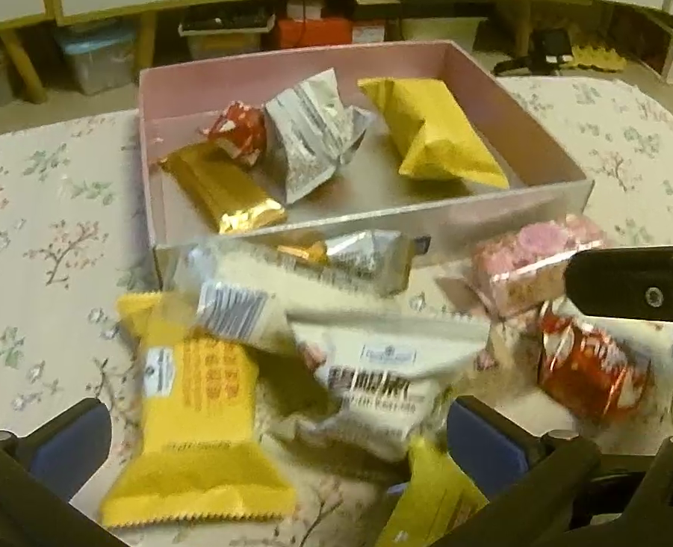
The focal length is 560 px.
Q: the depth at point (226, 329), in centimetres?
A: about 22.6cm
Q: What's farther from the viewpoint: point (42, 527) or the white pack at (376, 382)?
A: the white pack at (376, 382)
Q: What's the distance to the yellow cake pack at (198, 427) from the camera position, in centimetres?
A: about 20.0cm
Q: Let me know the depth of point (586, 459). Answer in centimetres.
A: about 8.8cm
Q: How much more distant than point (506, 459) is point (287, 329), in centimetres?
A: about 12.4cm
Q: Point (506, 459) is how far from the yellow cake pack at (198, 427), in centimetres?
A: about 12.9cm
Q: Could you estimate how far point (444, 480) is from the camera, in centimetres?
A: about 19.1cm
